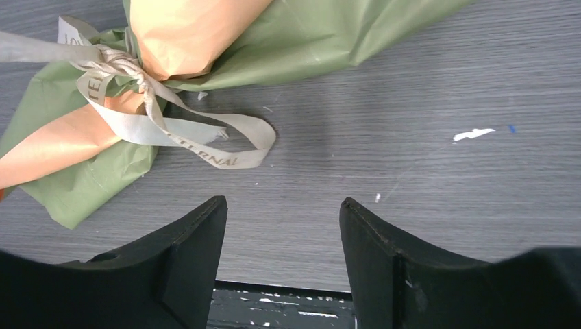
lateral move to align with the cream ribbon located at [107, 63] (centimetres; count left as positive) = 11.9
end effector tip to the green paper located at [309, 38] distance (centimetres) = 11.3
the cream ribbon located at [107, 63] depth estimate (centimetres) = 20.1
